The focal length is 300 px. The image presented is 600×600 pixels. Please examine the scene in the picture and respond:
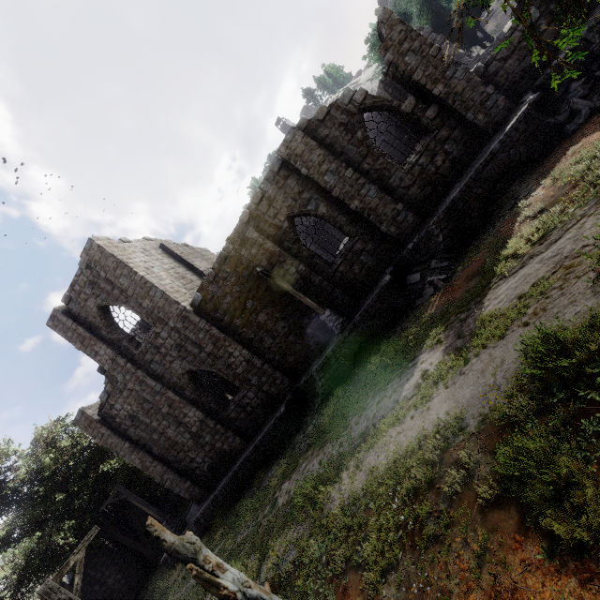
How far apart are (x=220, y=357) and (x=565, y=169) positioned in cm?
1542

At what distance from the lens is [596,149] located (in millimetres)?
7949

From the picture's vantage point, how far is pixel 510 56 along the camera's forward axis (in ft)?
38.3

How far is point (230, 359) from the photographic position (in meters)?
15.8

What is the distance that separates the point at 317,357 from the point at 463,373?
29.2 ft

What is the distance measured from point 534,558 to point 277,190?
13653 millimetres

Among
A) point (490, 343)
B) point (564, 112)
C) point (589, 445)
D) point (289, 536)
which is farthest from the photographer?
point (564, 112)

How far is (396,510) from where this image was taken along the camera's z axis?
6.02 metres

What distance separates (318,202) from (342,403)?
8.79 meters

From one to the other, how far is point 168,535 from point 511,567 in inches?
239

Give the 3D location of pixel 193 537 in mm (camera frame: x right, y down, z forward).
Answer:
(-2264, 5056, 6383)

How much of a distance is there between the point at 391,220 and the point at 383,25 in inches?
291

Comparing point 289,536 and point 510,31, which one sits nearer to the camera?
point 289,536

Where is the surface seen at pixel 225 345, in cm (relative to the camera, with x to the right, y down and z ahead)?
(-388, 236, 1560)

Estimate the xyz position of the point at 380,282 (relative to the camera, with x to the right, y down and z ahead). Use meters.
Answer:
(3.59, -0.78, 13.44)

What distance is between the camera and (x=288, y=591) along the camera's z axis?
23.9 ft

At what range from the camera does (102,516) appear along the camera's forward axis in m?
20.8

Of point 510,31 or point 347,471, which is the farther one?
point 510,31

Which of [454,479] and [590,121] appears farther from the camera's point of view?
[590,121]

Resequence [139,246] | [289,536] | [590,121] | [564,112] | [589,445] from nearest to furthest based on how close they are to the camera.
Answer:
1. [589,445]
2. [289,536]
3. [590,121]
4. [564,112]
5. [139,246]

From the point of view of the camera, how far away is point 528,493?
4234mm

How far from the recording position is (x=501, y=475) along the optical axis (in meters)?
4.57

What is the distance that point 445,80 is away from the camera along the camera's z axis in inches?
466
